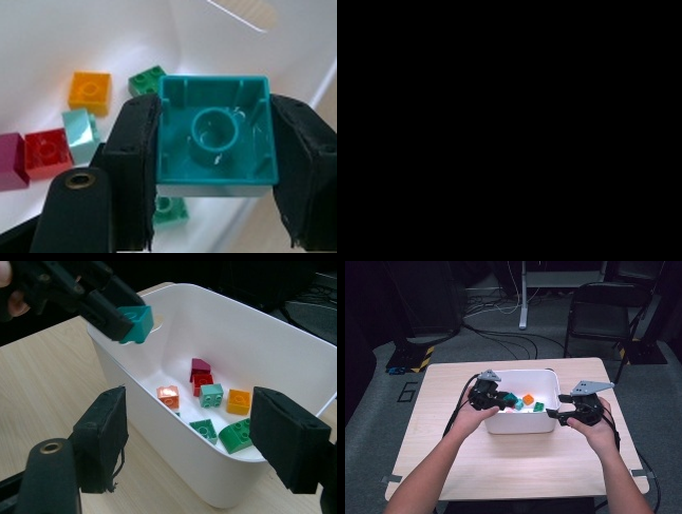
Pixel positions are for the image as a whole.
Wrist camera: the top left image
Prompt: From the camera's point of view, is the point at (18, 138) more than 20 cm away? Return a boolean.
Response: true

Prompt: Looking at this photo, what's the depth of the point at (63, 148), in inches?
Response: 10.6 in

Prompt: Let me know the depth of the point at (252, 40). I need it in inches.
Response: 10.7 in

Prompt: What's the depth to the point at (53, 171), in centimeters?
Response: 27.0 cm

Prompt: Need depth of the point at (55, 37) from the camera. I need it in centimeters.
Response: 26.6 cm

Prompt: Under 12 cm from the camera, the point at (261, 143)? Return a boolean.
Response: true

